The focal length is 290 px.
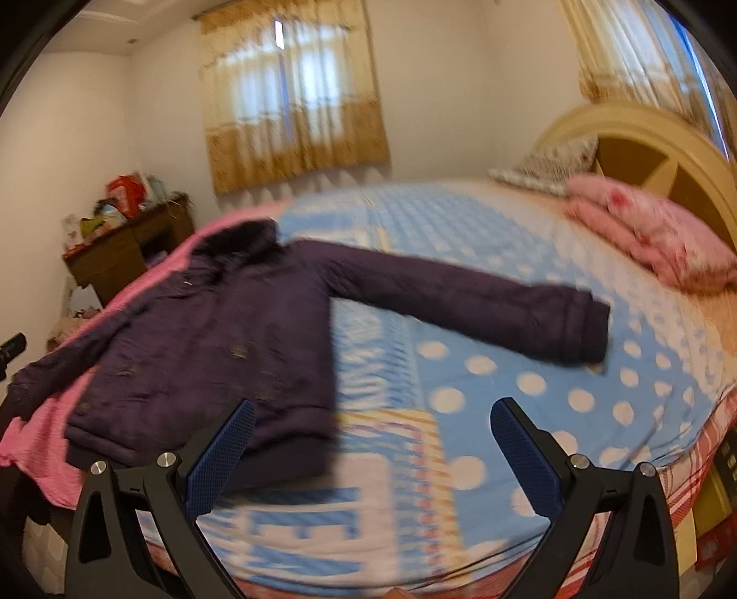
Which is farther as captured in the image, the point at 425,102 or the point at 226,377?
the point at 425,102

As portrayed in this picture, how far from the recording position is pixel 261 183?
2.159m

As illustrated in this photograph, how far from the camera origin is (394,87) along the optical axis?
1817 millimetres

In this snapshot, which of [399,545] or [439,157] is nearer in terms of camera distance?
[399,545]

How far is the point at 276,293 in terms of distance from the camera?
44.9 centimetres

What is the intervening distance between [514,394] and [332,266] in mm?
351

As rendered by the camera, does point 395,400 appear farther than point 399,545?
Yes

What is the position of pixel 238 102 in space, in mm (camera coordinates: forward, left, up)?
(1747, 1069, 1641)

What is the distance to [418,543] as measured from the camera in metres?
0.147

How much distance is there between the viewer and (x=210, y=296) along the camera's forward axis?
49.2 cm

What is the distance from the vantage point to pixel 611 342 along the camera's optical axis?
0.901ft

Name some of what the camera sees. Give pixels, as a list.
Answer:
- headboard (654, 151)

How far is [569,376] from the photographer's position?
246mm

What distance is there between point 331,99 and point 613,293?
2247 millimetres

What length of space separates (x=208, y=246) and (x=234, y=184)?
1.839m

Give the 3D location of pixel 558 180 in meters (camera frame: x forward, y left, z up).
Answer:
(1.090, -0.937, 0.607)

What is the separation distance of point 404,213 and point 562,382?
73.1cm

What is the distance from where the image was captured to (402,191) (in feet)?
4.099
